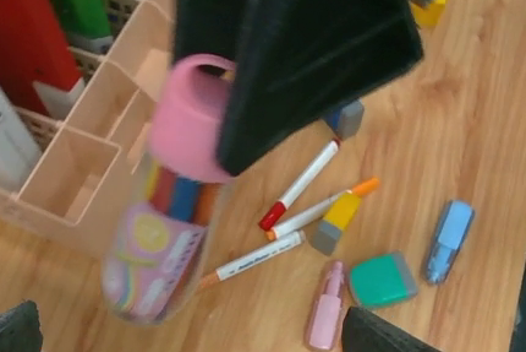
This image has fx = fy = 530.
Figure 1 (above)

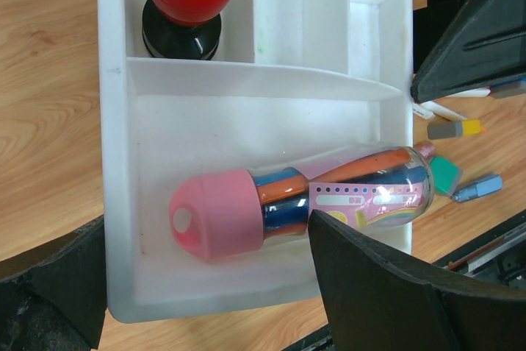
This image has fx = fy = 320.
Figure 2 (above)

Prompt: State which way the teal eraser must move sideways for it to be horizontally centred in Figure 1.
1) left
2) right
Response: 1

